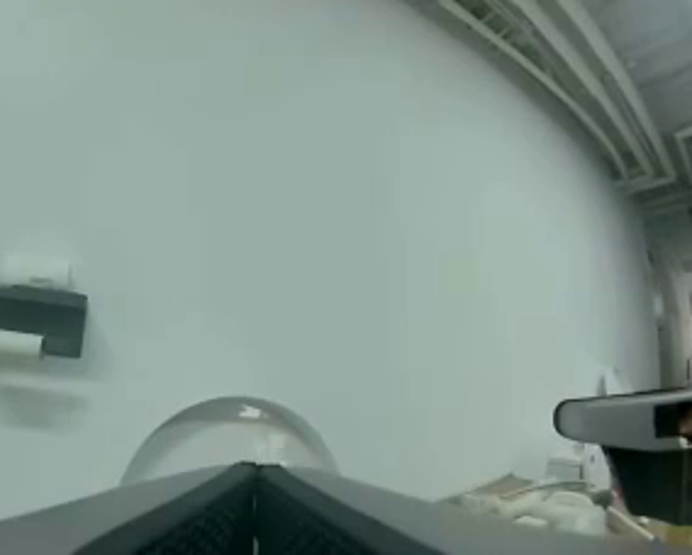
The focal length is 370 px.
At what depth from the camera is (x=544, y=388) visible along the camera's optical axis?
144.9 centimetres

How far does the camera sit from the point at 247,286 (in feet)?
2.346

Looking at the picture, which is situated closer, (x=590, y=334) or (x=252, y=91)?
(x=252, y=91)

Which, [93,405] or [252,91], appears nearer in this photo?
[93,405]

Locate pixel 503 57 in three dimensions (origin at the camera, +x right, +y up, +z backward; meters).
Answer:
(0.961, 1.262, -1.990)

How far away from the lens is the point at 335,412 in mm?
789

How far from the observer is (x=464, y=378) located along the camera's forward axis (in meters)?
1.100

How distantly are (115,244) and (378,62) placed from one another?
1061 mm

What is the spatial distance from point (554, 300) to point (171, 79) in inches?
66.98

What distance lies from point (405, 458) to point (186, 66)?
1092 millimetres

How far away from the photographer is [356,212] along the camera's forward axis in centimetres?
95.0

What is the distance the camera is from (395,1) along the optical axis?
1401 millimetres

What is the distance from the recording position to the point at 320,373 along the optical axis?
0.783 metres

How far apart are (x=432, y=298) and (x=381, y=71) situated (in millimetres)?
760

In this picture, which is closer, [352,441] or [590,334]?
[352,441]

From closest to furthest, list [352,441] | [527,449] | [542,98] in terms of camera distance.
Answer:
[352,441], [527,449], [542,98]

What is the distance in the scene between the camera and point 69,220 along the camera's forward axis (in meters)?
0.517

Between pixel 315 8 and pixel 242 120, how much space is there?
1.960 ft

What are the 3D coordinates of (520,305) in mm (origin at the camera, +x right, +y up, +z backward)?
(669, -102, -1410)

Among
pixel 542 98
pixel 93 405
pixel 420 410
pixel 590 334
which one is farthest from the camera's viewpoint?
pixel 542 98

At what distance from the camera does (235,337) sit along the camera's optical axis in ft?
2.219

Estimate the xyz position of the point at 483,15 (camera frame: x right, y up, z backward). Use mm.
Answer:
(763, 1322, -1696)

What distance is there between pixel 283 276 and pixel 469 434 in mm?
761
